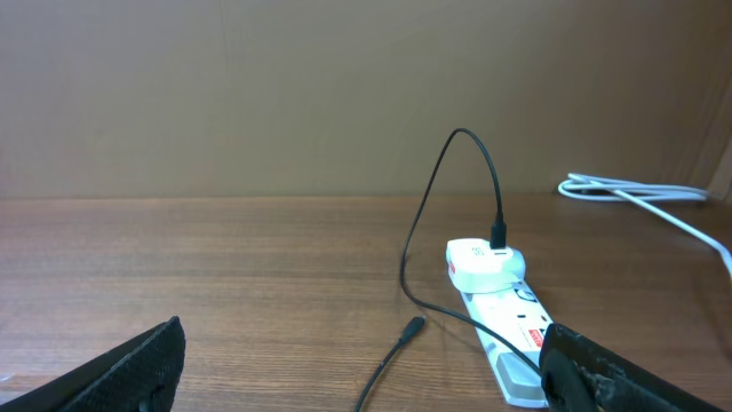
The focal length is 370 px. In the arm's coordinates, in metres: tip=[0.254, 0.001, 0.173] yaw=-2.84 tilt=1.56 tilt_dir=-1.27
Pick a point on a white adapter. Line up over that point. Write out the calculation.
White adapter: pixel (486, 270)
Going straight down, the gripper lands: below the image
Offset right in the image ≈ 0.110 m
Offset up in the image ≈ 0.212 m
Image right, in the arm's axes = (cos(yaw), sin(yaw)) = (cos(-2.84), sin(-2.84)) = (-0.955, -0.297)
Image up, in the arm's axes = (-sin(yaw), cos(yaw)) = (0.297, -0.955)
Move = offset right × image right + offset up × image up = 0.110 × (-0.955, -0.297) + 0.212 × (0.297, -0.955) = (-0.042, -0.235) m
Target = tip + move = (0.254, 0.001) + (-0.042, -0.235) = (0.212, -0.234) m
Distance to move = √((-0.042)² + (-0.235)²) = 0.239 m
Lined up before moving (within 0.02 m)? 0.239 ≥ 0.02, so no
